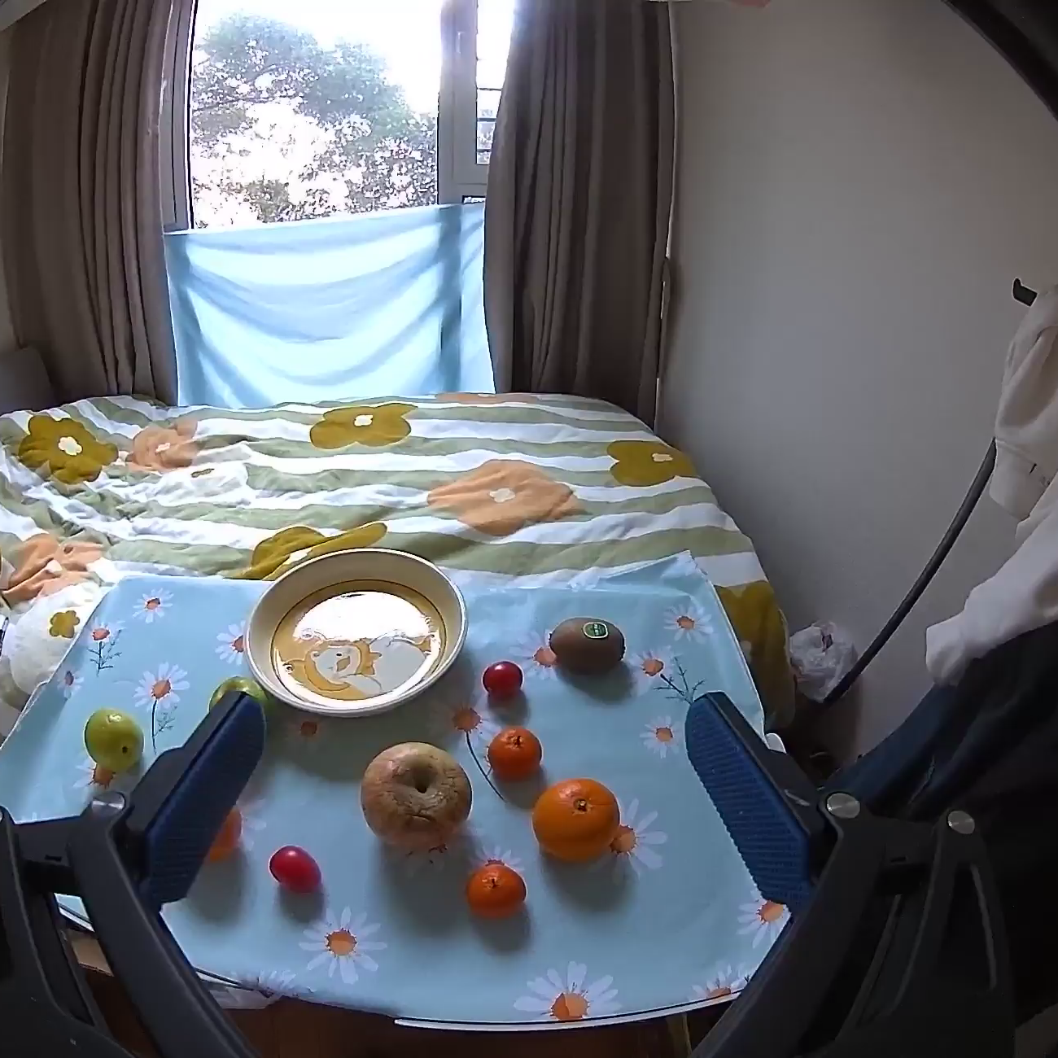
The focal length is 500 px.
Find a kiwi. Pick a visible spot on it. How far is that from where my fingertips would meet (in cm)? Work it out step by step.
Where the fingertips would meet: at (476, 694), depth ≈ 12.9 cm
Kiwi: at (587, 644), depth ≈ 41.2 cm
Forward = object depth − fingertip depth = 41.2 − 12.9 = 28.3 cm
Right of the fingertips ≈ 9.6 cm
Down from the fingertips ≈ 3.9 cm
Distance = √(forward² + right² + down²) = √(28.3² + 9.6² + 3.9²) = 30.1 cm
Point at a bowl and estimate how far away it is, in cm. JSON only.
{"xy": [356, 561], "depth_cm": 50.5}
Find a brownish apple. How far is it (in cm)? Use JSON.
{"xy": [415, 798], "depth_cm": 27.6}
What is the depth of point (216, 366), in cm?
151.6
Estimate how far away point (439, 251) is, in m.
1.406
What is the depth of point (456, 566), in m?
0.828
